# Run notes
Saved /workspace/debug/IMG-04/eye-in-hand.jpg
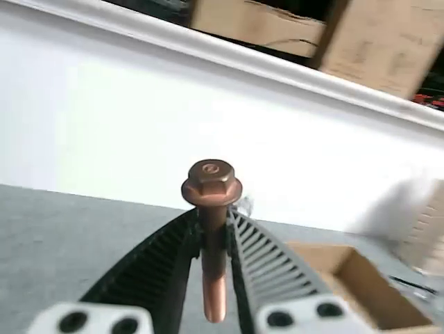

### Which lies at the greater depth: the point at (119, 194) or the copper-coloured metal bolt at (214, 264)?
the point at (119, 194)

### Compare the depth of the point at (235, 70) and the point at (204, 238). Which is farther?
the point at (235, 70)

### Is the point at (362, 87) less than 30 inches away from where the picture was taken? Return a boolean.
true

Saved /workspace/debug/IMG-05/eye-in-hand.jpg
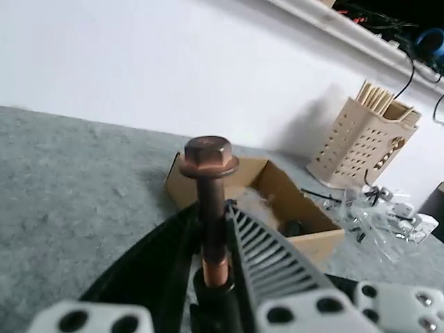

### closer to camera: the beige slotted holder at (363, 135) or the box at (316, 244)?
the box

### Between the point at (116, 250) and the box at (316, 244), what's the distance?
8 inches

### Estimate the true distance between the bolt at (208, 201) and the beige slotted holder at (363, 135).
20 inches

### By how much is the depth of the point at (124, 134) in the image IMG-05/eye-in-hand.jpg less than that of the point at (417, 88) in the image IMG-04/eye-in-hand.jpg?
4 inches

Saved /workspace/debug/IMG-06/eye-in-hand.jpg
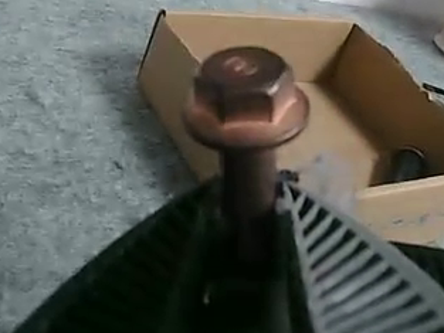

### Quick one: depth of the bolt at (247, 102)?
4 inches

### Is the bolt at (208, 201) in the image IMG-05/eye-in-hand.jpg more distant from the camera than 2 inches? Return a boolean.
true

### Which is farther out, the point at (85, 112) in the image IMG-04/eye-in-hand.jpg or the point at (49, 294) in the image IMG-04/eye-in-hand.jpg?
the point at (85, 112) in the image IMG-04/eye-in-hand.jpg

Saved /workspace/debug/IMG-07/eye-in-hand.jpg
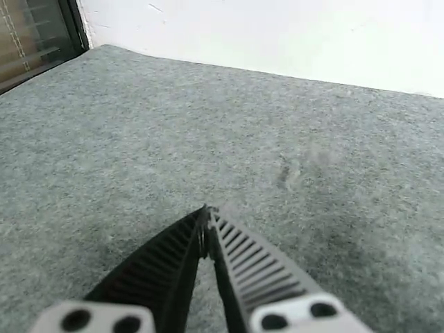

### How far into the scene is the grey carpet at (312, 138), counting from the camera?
13 inches

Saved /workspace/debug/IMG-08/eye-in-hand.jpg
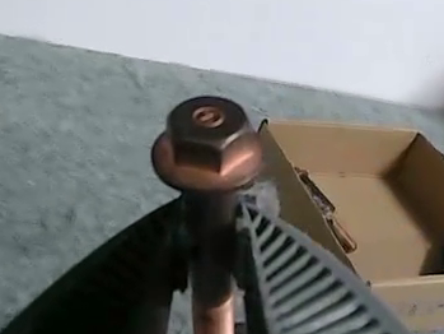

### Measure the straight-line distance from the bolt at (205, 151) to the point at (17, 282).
9 inches

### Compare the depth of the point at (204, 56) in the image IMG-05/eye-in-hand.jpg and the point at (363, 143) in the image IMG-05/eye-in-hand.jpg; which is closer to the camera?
the point at (204, 56) in the image IMG-05/eye-in-hand.jpg

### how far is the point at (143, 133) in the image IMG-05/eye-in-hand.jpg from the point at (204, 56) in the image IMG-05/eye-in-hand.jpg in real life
6 inches

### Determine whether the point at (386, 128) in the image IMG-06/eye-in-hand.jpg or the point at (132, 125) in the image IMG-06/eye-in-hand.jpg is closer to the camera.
the point at (132, 125) in the image IMG-06/eye-in-hand.jpg

